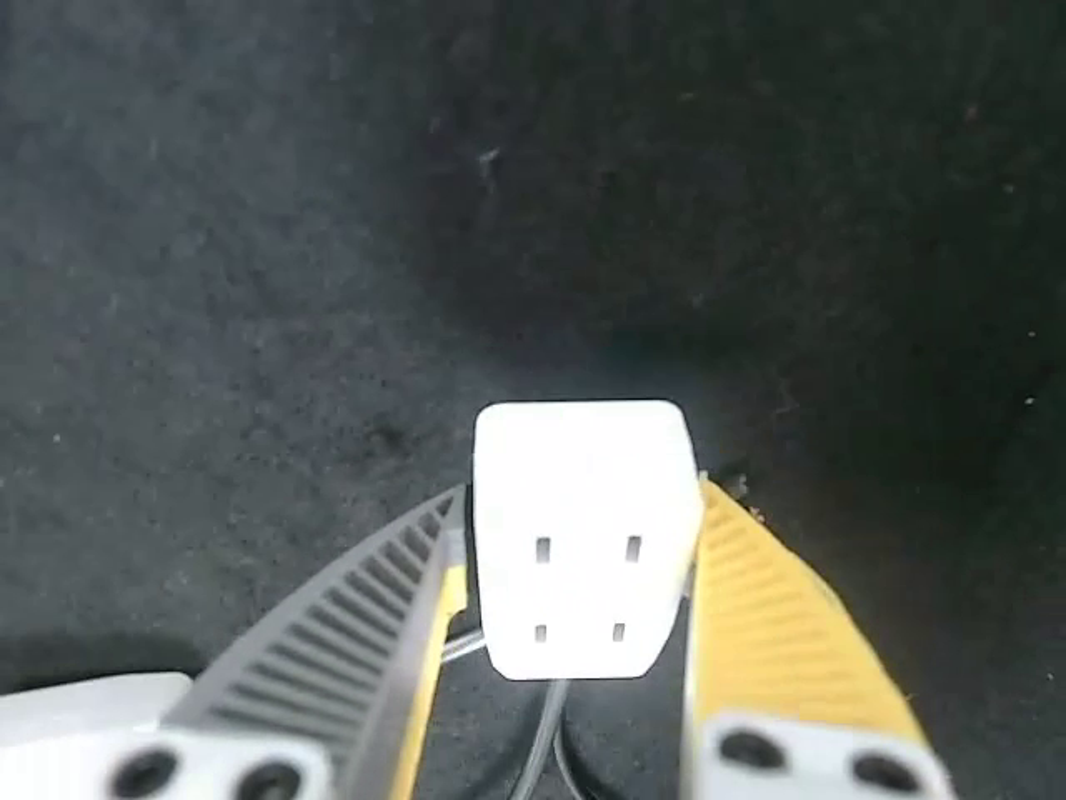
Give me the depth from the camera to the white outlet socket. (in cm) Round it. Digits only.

11

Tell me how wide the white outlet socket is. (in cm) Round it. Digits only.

3

